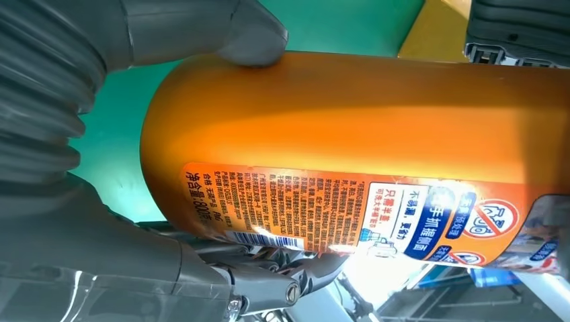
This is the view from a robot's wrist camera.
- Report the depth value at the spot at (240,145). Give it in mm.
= 95
